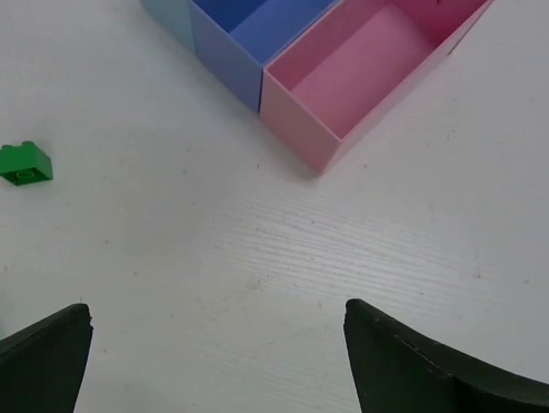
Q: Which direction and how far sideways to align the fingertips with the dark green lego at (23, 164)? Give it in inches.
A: left: 6.0 in
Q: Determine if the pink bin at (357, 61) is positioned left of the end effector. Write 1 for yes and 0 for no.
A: 0
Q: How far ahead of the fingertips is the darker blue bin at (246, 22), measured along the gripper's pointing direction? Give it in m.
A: 0.312 m
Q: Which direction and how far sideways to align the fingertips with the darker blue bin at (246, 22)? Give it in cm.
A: right: 1.9 cm
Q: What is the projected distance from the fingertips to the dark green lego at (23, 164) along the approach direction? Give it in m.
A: 0.183 m
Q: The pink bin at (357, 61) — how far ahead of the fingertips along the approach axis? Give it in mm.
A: 281 mm
